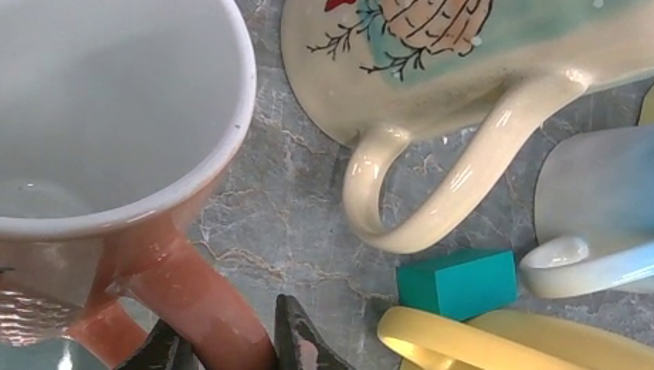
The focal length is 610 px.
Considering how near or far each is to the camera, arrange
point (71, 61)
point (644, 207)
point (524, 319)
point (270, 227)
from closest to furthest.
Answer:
point (71, 61) → point (270, 227) → point (524, 319) → point (644, 207)

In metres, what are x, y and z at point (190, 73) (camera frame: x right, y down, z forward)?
(-0.029, -0.023, 0.127)

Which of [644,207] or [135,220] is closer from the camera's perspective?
[135,220]

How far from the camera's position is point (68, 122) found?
0.482 feet

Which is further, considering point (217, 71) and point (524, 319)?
point (524, 319)

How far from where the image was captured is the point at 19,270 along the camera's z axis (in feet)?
0.299

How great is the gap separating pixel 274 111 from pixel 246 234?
52 mm

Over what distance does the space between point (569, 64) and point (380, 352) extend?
0.151 meters

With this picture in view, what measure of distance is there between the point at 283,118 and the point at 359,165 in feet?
0.122

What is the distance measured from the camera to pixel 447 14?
0.194 m

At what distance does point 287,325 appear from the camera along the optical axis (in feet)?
0.398

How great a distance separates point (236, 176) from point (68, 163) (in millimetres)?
93

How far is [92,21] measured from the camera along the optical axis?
0.131 meters

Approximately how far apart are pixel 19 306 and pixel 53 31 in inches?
2.42

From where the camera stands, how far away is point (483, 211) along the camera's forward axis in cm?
32.2

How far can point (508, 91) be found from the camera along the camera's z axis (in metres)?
0.195

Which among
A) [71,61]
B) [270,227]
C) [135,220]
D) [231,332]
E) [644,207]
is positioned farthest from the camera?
[644,207]

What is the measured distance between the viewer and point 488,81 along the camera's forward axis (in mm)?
199

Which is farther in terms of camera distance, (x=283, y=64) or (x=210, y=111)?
(x=283, y=64)

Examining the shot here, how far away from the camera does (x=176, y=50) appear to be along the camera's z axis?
0.129 m

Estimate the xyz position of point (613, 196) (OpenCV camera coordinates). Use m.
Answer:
(0.132, 0.006, 0.306)

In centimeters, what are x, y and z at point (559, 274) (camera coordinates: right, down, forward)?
(10.4, 4.1, 29.0)

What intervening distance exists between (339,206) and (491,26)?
10.8 cm
